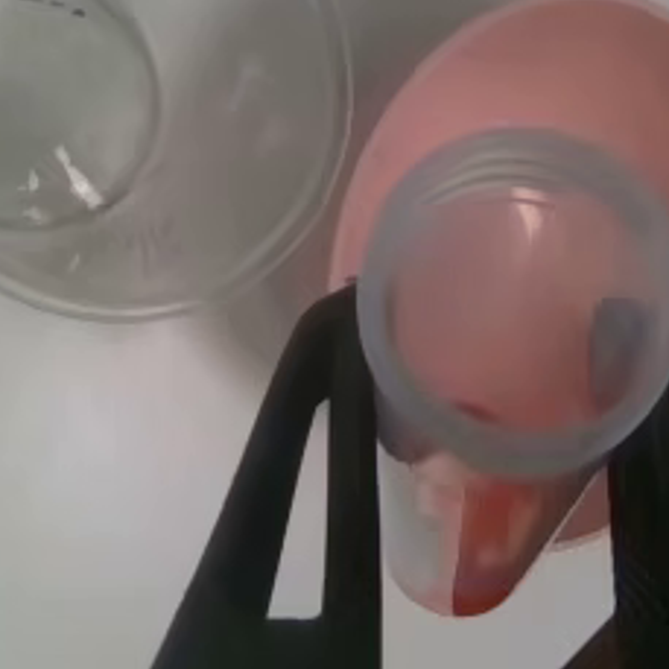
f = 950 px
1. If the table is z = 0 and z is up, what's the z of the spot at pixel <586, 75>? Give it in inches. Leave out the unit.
1.9
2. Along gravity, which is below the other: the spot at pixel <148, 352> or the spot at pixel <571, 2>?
spot at pixel <148, 352>
